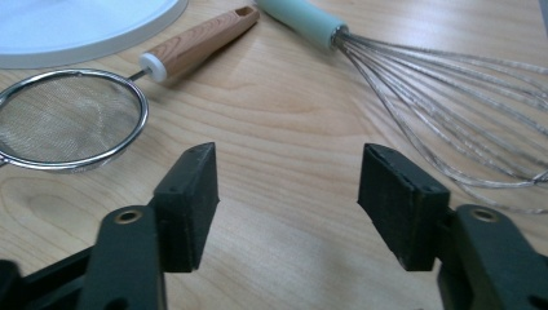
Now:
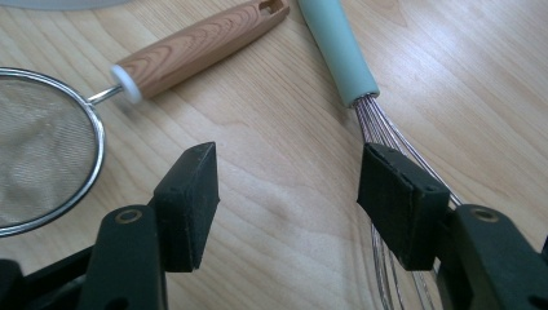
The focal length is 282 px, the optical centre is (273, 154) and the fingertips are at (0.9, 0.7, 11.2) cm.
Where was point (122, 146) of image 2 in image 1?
[157, 121]
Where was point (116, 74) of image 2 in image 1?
[146, 58]
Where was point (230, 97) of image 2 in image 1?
[234, 72]
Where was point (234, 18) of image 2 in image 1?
[220, 18]
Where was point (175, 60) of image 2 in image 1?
[184, 44]
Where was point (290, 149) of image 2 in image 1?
[296, 90]
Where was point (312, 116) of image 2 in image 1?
[304, 67]
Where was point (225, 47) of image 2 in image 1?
[218, 36]
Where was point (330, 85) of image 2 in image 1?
[310, 47]
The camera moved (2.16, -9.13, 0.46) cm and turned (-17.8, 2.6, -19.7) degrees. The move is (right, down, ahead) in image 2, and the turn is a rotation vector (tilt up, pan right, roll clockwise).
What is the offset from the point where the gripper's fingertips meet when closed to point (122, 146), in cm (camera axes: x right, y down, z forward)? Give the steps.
Same point in image 1: (157, 121)
Lens distortion: small
Corrected for the turn = (157, 121) rotated by (17.8, -2.6, 19.7) degrees = (164, -21)
Shift in y = -21 − 146 = -167 px
Pixels from centre = -21 − 154 = -175 px
Depth = (focal length × move down − pixels from centre × move ahead) ÷ shift = (282 × (-9.13) − (-175) × 0.46) ÷ (-167) = (-2574.66 − (-80.5)) ÷ (-167) = -2494.16 ÷ (-167) = 14.9 cm
Right of the camera = (x − centre x) × depth ÷ focal length = (122 − 273) × 14.9 ÷ 282 = -8.0 cm
Down from the camera = (y − centre y) × depth ÷ focal length = (146 − 154) × 14.9 ÷ 282 = -0.4 cm
From the fingertips = (right, down, depth) − fingertips = (-8.0, -0.4, 14.9) − (0.9, 0.7, 11.2) = (-8.9, -1.1, 3.7) cm
Between the fingers? no
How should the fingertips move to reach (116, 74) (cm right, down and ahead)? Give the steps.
Same point in image 1: (146, 58)
Lens distortion: small
Corrected for the turn = (146, 58) rotated by (17.8, -2.6, 19.7) degrees = (168, -110)
Shift in y = -110 − 74 = -184 px
Pixels from centre = -110 − 154 = -264 px
Depth = (focal length × move down − pixels from centre × move ahead) ÷ shift = (282 × (-9.13) − (-264) × 0.46) ÷ (-184) = (-2574.66 − (-121.44)) ÷ (-184) = -2453.22 ÷ (-184) = 13.3 cm
Right of the camera = (x − centre x) × depth ÷ focal length = (116 − 273) × 13.3 ÷ 282 = -7.4 cm
Down from the camera = (y − centre y) × depth ÷ focal length = (74 − 154) × 13.3 ÷ 282 = -3.8 cm
From the fingertips = (right, down, depth) − fingertips = (-7.4, -3.8, 13.3) − (0.9, 0.7, 11.2) = (-8.3, -4.5, 2.1) cm
Between the fingers? no
